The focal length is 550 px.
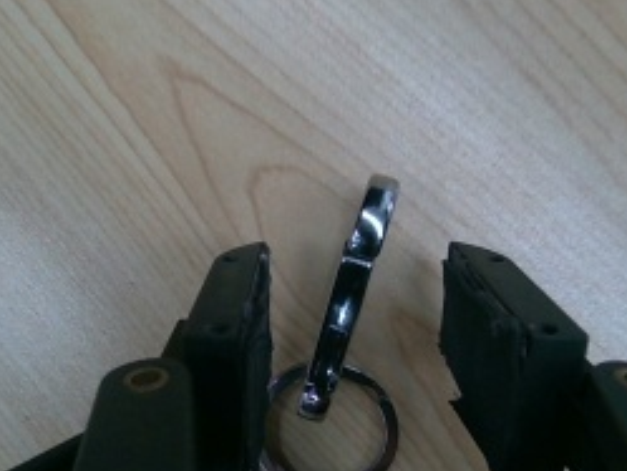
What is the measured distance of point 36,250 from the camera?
0.12 meters

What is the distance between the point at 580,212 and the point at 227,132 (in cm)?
7.8

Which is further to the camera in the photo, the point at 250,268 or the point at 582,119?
the point at 582,119

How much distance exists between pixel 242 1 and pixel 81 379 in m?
0.09

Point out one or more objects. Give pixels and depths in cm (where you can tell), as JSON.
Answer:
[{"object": "long silver clasp", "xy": [351, 285], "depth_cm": 11.1}, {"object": "ring", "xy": [328, 434]}, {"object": "wooden table", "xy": [595, 107], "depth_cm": 11.8}]

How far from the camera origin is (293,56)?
12.1cm

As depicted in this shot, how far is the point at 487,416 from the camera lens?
79 millimetres

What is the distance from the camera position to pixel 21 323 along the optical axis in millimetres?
118

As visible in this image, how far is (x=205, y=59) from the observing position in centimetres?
12.2

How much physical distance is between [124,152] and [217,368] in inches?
2.68

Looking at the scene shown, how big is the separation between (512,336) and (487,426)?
0.02 m

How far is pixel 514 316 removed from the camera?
0.241 feet

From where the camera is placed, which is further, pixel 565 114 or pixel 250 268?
pixel 565 114

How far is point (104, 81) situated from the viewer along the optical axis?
12.2cm

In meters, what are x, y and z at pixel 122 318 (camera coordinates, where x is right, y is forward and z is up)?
(-0.041, 0.118, -0.018)

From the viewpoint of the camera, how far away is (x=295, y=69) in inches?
4.76

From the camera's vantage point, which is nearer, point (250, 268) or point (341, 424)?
point (250, 268)

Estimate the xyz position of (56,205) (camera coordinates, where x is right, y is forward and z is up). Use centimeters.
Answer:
(-5.6, 12.0, 0.7)
